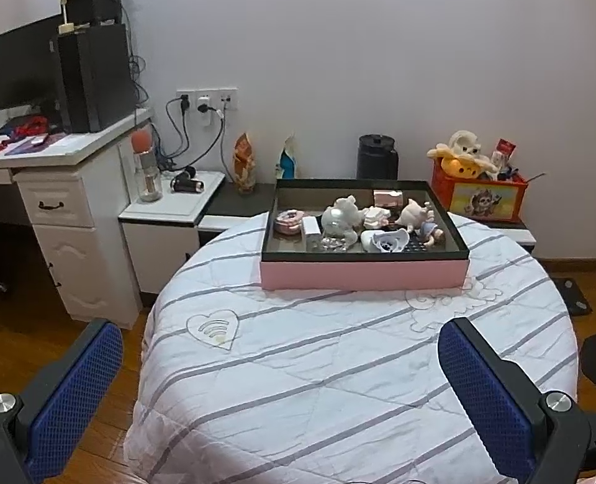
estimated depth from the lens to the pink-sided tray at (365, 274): 49.6 centimetres
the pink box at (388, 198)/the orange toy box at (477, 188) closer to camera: the pink box
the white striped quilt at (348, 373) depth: 39.3 centimetres
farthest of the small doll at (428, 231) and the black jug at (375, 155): the black jug
